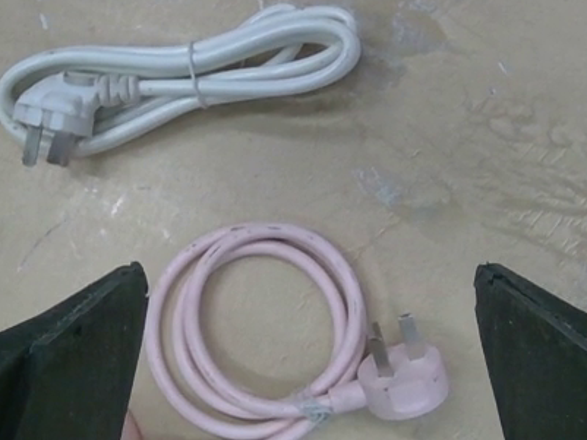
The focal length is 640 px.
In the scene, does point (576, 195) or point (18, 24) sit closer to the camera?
point (576, 195)

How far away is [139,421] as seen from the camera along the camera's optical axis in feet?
0.999

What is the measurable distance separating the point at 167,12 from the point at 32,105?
8.6 centimetres

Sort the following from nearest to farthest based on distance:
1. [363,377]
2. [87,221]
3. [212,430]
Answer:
1. [363,377]
2. [212,430]
3. [87,221]

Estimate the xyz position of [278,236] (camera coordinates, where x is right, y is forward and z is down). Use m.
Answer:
(-0.007, 0.298, 0.007)

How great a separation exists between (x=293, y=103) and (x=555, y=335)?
0.224 m

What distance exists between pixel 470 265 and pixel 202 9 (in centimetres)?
18.3

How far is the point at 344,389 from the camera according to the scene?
0.900 feet

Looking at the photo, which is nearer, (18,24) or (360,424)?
(360,424)

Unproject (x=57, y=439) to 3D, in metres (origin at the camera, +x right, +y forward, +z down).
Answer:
(-0.037, 0.104, 0.035)

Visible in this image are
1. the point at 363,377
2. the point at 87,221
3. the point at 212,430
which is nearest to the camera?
the point at 363,377

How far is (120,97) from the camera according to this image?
11.37 inches

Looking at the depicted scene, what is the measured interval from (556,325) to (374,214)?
19.7 centimetres

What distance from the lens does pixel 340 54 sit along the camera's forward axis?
0.872 feet

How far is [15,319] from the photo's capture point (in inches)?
12.44

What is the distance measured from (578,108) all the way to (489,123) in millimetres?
43

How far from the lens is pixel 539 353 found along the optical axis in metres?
0.111

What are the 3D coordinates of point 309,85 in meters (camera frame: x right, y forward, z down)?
(0.007, 0.272, -0.058)

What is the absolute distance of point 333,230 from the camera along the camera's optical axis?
0.302 meters

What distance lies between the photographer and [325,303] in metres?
0.300

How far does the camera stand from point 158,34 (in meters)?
0.320

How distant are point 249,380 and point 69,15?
206 millimetres

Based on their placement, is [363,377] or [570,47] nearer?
[363,377]
